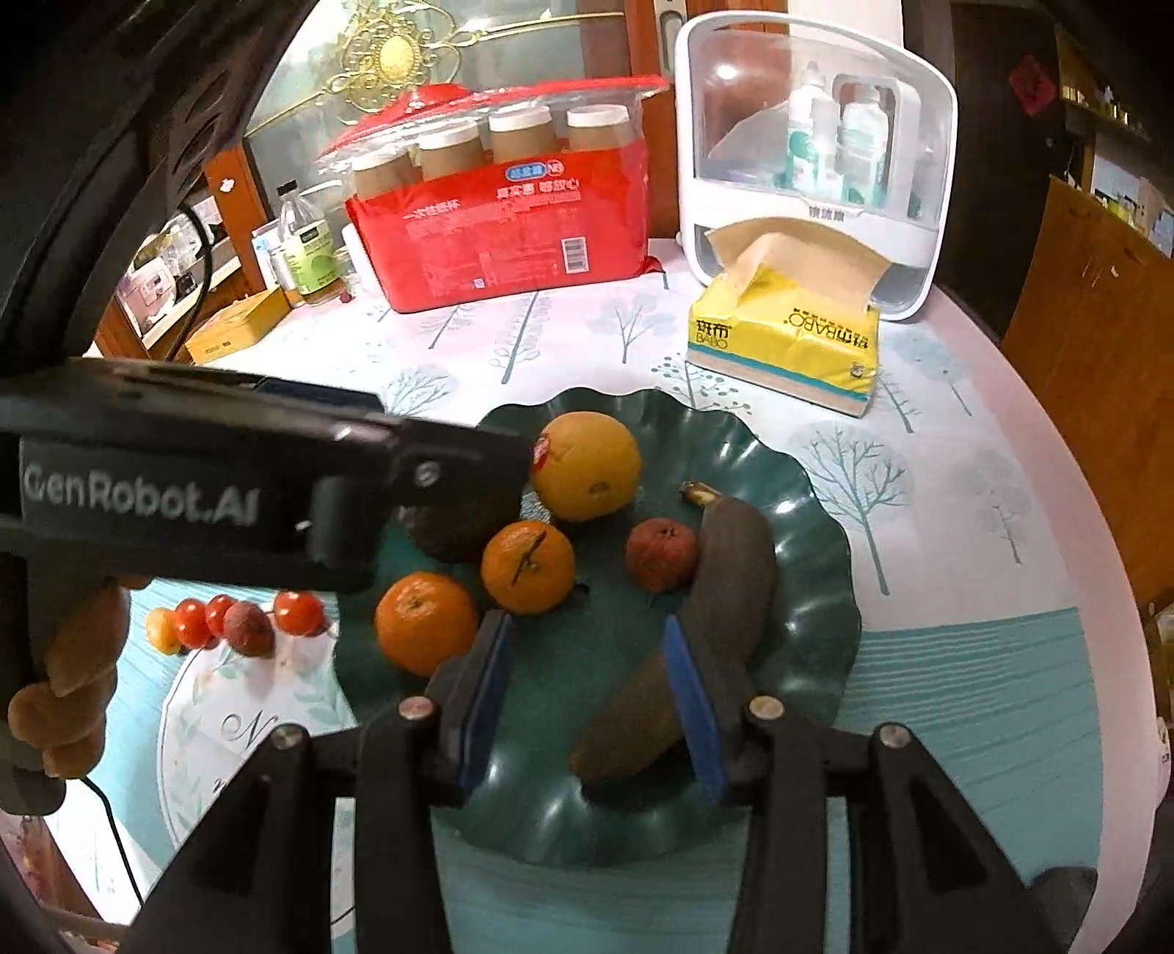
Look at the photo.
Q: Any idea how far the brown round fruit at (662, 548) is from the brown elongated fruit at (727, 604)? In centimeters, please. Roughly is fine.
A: The distance is about 4 centimeters.
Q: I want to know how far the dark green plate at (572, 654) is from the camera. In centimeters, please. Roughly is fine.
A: Approximately 18 centimeters.
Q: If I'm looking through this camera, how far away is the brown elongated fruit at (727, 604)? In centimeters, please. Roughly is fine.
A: Depth: 16 centimeters.
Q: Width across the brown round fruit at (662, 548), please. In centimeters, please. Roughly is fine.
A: My estimate is 3 centimeters.
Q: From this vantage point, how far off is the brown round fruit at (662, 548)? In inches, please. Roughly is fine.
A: The brown round fruit at (662, 548) sits about 7 inches away.
